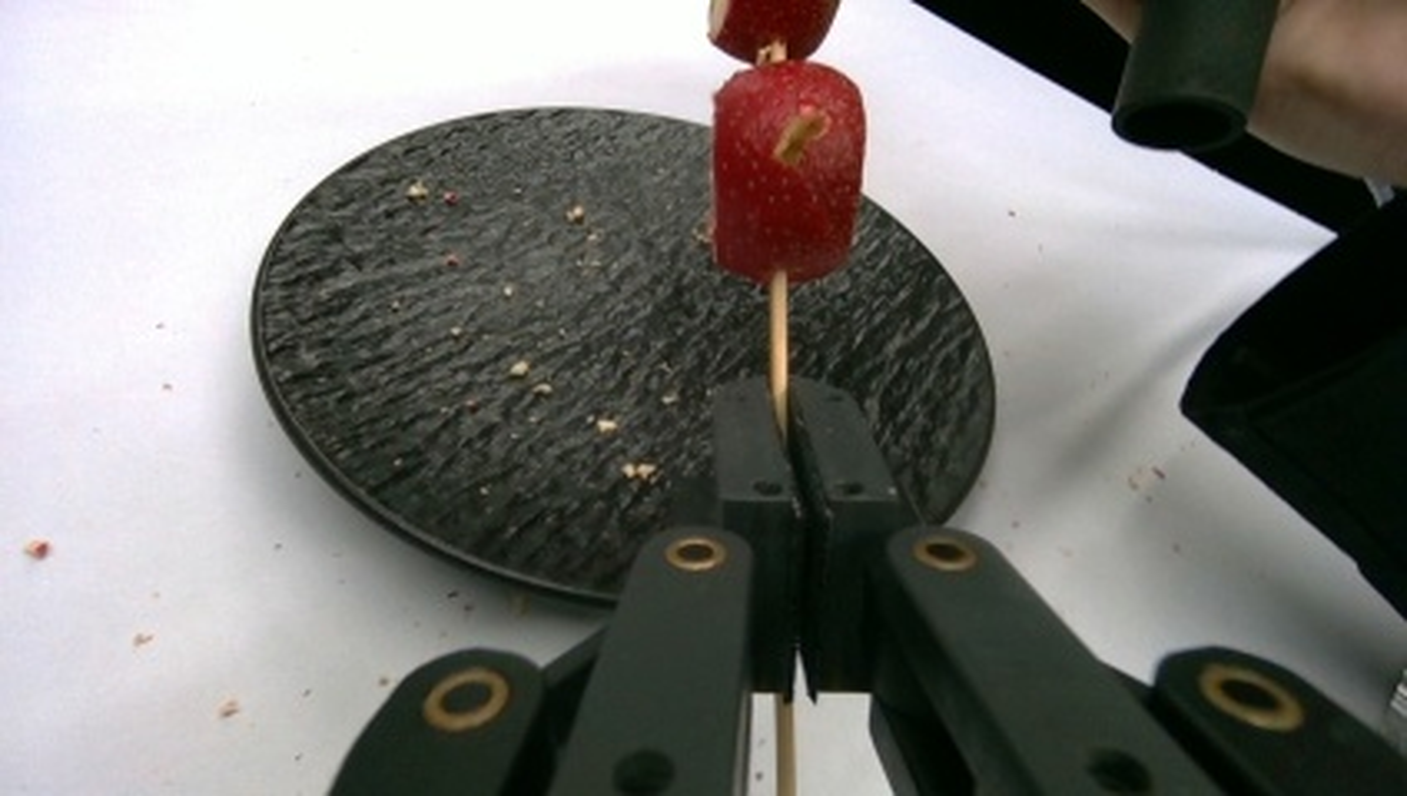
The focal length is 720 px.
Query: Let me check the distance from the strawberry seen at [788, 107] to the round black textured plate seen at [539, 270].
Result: around 14.8 centimetres
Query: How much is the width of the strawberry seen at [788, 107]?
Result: around 1.9 centimetres
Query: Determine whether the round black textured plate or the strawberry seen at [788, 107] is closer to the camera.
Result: the strawberry
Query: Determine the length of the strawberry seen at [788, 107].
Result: around 2.8 centimetres
